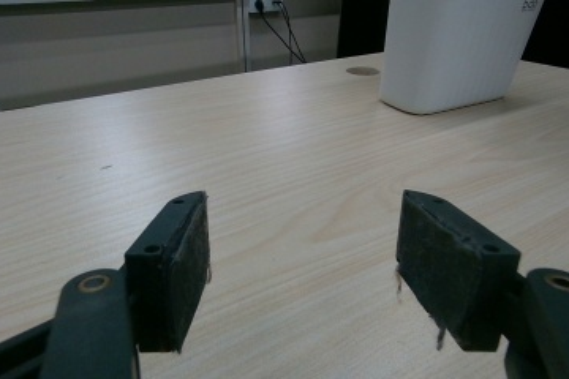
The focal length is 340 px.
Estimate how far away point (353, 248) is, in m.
0.185
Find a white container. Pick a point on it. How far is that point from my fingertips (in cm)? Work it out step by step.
Where the fingertips would meet: pixel (307, 208), depth ≈ 11.2 cm
White container: pixel (457, 40), depth ≈ 30.5 cm
Ahead = object depth − fingertip depth = 30.5 − 11.2 = 19.3 cm
Right of the fingertips ≈ 15.3 cm
Down from the fingertips ≈ -14.0 cm
Distance = √(ahead² + right² + down²) = √(19.3² + 15.3² + (-14.0)²) = 28.3 cm
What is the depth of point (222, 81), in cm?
46.5
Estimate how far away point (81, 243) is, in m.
0.191
